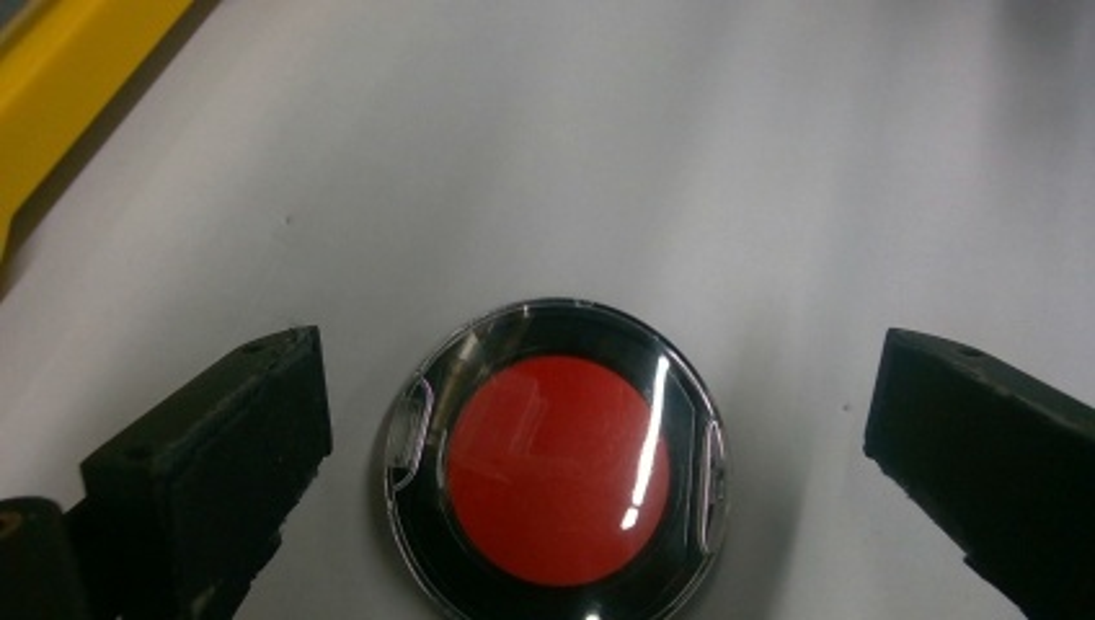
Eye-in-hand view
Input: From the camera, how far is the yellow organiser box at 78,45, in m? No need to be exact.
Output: That's 0.11 meters.
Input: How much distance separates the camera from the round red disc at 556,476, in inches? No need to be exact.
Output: The round red disc at 556,476 sits about 4 inches away.
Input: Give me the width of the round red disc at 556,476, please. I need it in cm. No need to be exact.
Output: Around 4 centimeters across.
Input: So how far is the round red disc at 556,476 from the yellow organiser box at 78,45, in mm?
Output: Estimated: 129 millimeters.
